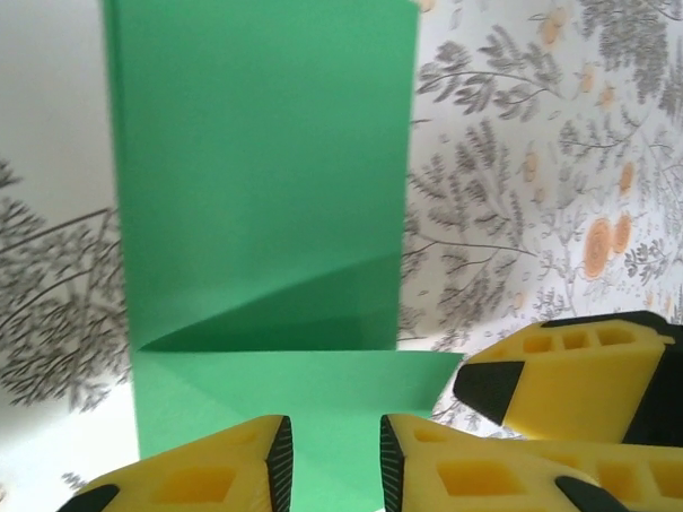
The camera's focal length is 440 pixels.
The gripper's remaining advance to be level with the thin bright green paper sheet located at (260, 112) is 5.7 centimeters.
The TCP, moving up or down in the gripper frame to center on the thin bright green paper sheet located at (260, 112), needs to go 5.9 centimeters up.
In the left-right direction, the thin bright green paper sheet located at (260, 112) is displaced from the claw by 2.1 centimeters to the left.
